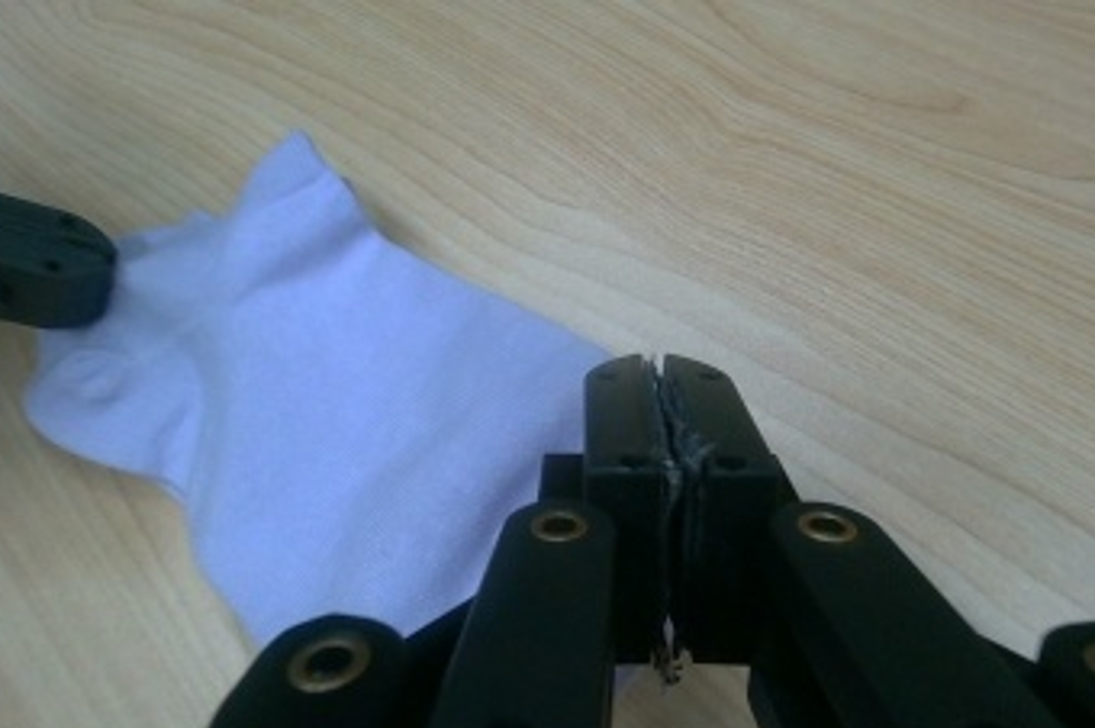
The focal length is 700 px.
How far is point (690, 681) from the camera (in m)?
0.138
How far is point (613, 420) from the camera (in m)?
0.088
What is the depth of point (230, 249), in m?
0.174
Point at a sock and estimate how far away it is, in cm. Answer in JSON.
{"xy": [330, 391], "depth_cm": 16.9}
